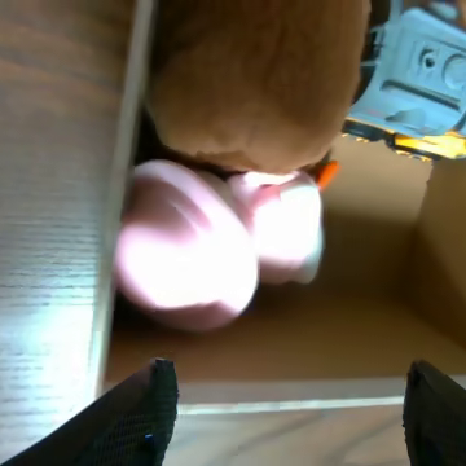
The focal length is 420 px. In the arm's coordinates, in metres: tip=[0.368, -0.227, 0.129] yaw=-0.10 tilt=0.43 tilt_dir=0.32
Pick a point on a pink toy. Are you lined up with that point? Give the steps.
Pink toy: pixel (210, 246)
Where the gripper would land: (213, 283)
Offset right in the picture ≈ 0.000 m
Offset up in the picture ≈ 0.014 m
Picture right, in the arm's axes = (cos(yaw), sin(yaw)) = (cos(-0.10), sin(-0.10)) = (0.995, -0.100)
Picture up, in the arm's axes = (-sin(yaw), cos(yaw)) = (0.100, 0.995)
Move = offset right × picture right + offset up × picture up = 0.000 × (0.995, -0.100) + 0.014 × (0.100, 0.995) = (0.001, 0.014) m
Goal = tip + move = (0.368, -0.227) + (0.001, 0.014) = (0.369, -0.213) m
Length of the move = √(0.001² + 0.014²) = 0.014 m
Lined up (within 0.02 m)? 0.014 < 0.02, so yes
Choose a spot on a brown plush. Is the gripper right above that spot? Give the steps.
Brown plush: pixel (253, 78)
Where the gripper would land: (213, 283)
Offset right in the picture ≈ 0.013 m
Offset up in the picture ≈ 0.069 m
Picture right, in the arm's axes = (cos(yaw), sin(yaw)) = (cos(-0.10), sin(-0.10)) = (0.995, -0.100)
Picture up, in the arm's axes = (-sin(yaw), cos(yaw)) = (0.100, 0.995)
Move = offset right × picture right + offset up × picture up = 0.013 × (0.995, -0.100) + 0.069 × (0.100, 0.995) = (0.020, 0.067) m
Goal = tip + move = (0.368, -0.227) + (0.020, 0.067) = (0.388, -0.160) m
Length of the move = √(0.020² + 0.067²) = 0.070 m
Lined up (within 0.02 m)? 0.070 ≥ 0.02, so no
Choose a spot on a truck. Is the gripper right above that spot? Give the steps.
Truck: pixel (434, 84)
Where the gripper would land: (213, 283)
Offset right in the picture ≈ 0.093 m
Offset up in the picture ≈ 0.070 m
Picture right, in the arm's axes = (cos(yaw), sin(yaw)) = (cos(-0.10), sin(-0.10)) = (0.995, -0.100)
Picture up, in the arm's axes = (-sin(yaw), cos(yaw)) = (0.100, 0.995)
Move = offset right × picture right + offset up × picture up = 0.093 × (0.995, -0.100) + 0.070 × (0.100, 0.995) = (0.100, 0.060) m
Goal = tip + move = (0.368, -0.227) + (0.100, 0.060) = (0.468, -0.167) m
Length of the move = √(0.100² + 0.060²) = 0.117 m
Lined up (within 0.02 m)? 0.117 ≥ 0.02, so no
